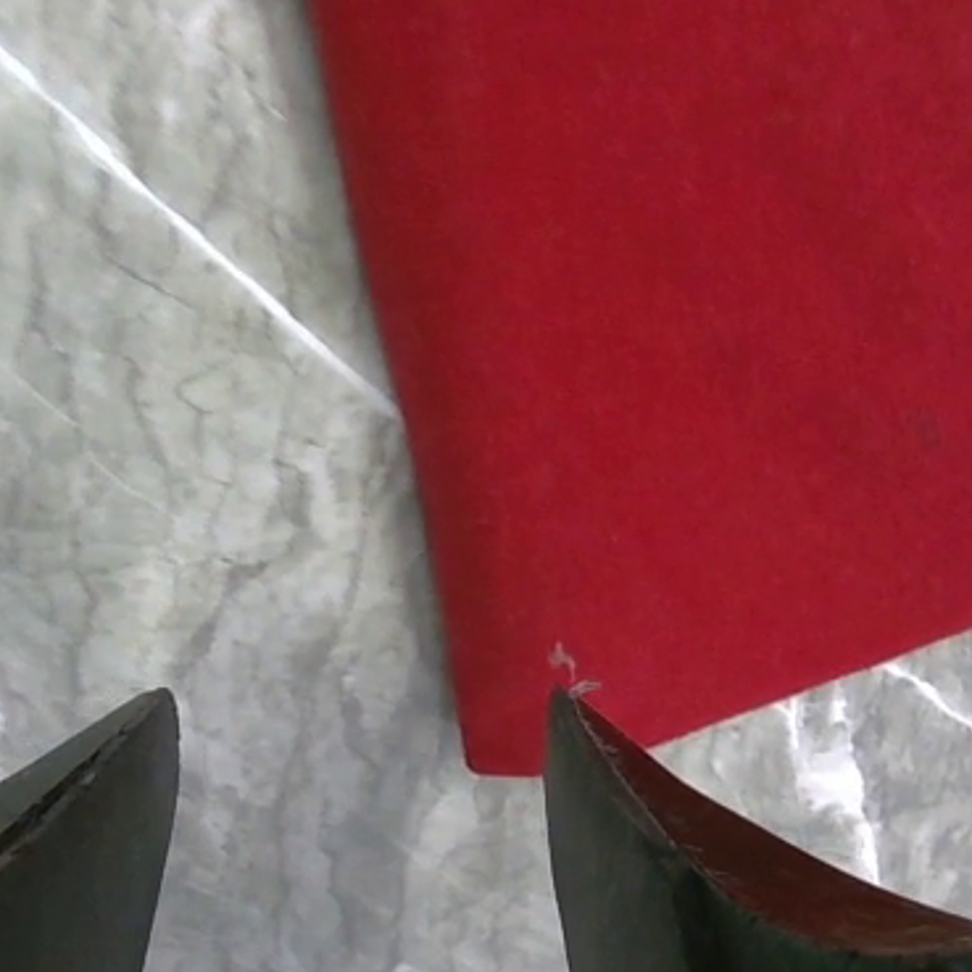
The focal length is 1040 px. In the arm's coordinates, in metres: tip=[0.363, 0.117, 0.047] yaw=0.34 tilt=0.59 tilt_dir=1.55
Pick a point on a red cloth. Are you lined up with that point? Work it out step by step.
Red cloth: at (796, 277)
Spot straight below the gripper: (315, 629)
Gap right in the picture ≈ 0.076 m
Gap up in the picture ≈ 0.059 m
Picture right, in the arm's axes = (cos(yaw), sin(yaw)) = (cos(0.34), sin(0.34)) = (0.943, 0.333)
Picture up, in the arm's axes = (-sin(yaw), cos(yaw)) = (-0.333, 0.943)
Move = gap right · picture right + gap up · picture up = 0.076 · (0.943, 0.333) + 0.059 · (-0.333, 0.943) = (0.052, 0.081) m
Target = tip + move = (0.363, 0.117) + (0.052, 0.081) = (0.415, 0.198) m
Length of the move = √(0.052² + 0.081²) = 0.096 m
Lined up (within 0.02 m)? 0.096 ≥ 0.02, so no
